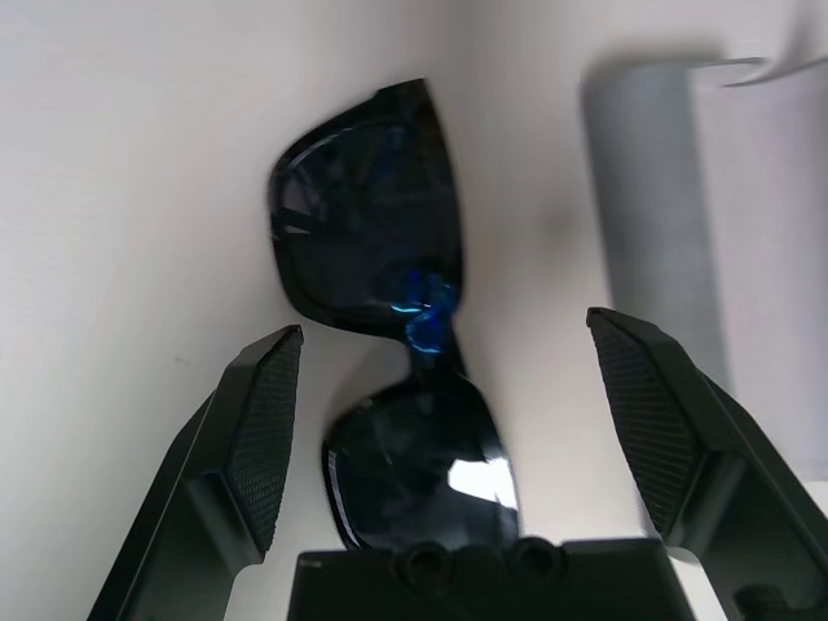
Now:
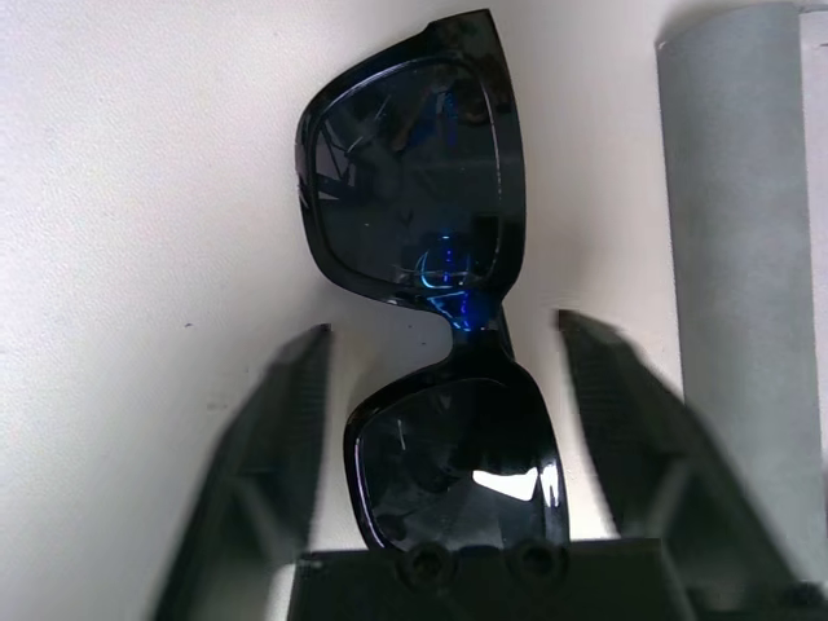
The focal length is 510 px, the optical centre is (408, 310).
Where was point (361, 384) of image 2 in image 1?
[333, 404]
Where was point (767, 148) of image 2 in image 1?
[673, 182]
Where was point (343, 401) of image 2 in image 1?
[318, 417]
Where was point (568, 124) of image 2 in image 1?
[505, 168]
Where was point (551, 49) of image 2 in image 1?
[486, 105]
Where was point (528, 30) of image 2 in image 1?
[465, 90]
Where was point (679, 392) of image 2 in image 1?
hidden
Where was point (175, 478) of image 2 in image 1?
hidden
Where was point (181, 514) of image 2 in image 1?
hidden
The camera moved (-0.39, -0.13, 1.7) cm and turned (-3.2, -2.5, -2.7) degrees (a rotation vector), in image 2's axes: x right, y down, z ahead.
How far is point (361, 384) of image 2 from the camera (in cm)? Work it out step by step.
In image 1: (333, 404)
Lens distortion: small
Corrected for the turn = (333, 404) rotated by (3.2, 2.5, 2.7) degrees = (353, 371)
Parallax in y = 371 − 384 = -13 px
Pixels from centre = 371 − 310 = 61 px
Depth = (focal length × move down − pixels from centre × move ahead) ÷ parallax = (510 × (-0.13) − 61 × 1.7) ÷ (-13) = (-66.3 − 103.7) ÷ (-13) = -170 ÷ (-13) = 13.1 cm
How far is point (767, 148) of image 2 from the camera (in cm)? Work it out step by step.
In image 1: (673, 182)
Lens distortion: small
Corrected for the turn = (673, 182) rotated by (3.2, 2.5, 2.7) degrees = (713, 161)
Parallax in x = 713 − 767 = -54 px
Pixels from centre = 713 − 408 = 305 px
Depth = (focal length × move right − pixels from centre × move ahead) ÷ parallax = (510 × (-0.39) − 305 × 1.7) ÷ (-54) = (-198.9 − 518.5) ÷ (-54) = -717.4 ÷ (-54) = 13.3 cm
